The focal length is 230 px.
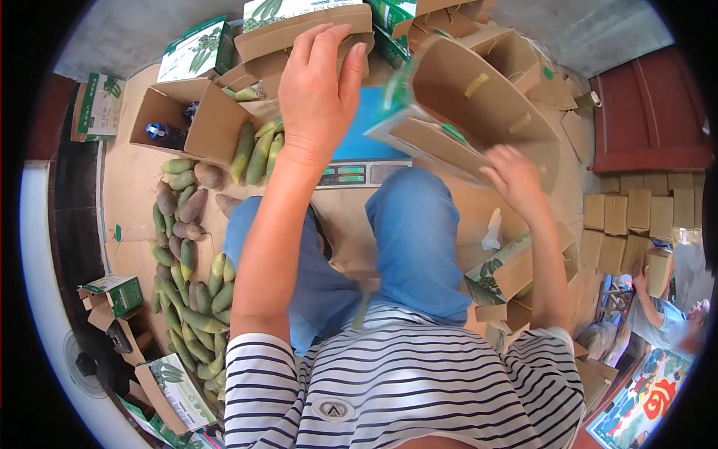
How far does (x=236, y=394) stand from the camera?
15.3 centimetres

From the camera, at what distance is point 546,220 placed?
265 mm

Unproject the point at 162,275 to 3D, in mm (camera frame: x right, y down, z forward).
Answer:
(-879, 235, 639)

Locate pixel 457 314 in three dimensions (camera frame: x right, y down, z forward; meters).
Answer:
(0.171, 0.191, 0.413)

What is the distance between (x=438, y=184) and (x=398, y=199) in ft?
0.22

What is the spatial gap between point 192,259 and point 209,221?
0.18m

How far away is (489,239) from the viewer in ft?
2.58

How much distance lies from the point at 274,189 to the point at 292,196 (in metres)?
0.02

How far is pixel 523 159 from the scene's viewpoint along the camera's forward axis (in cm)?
28.2

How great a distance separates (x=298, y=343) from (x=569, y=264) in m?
0.86

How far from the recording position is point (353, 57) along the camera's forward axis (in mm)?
163

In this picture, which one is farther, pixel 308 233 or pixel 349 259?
pixel 349 259

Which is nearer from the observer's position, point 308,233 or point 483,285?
point 308,233

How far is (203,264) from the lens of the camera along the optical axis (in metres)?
0.72

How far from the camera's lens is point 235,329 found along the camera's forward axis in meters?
0.23

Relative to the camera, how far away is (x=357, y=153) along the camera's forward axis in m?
0.62

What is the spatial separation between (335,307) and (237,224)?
23.8 centimetres

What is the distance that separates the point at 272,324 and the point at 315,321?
0.12m

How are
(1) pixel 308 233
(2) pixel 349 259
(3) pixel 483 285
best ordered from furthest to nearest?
(2) pixel 349 259
(3) pixel 483 285
(1) pixel 308 233

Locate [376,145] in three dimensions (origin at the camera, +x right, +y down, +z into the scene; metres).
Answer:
(0.012, -0.198, 0.595)

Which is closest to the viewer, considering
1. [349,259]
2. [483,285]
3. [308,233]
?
[308,233]

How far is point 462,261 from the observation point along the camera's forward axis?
2.660 ft
